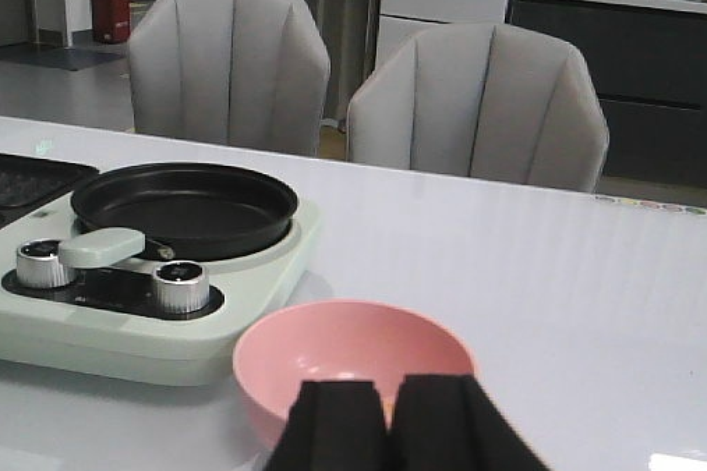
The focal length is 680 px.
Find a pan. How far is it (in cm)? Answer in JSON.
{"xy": [198, 211], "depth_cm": 55.9}
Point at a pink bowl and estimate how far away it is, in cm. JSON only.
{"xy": [338, 339], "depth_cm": 42.3}
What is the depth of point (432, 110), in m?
1.33
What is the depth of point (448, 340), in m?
0.41
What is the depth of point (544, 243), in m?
0.72
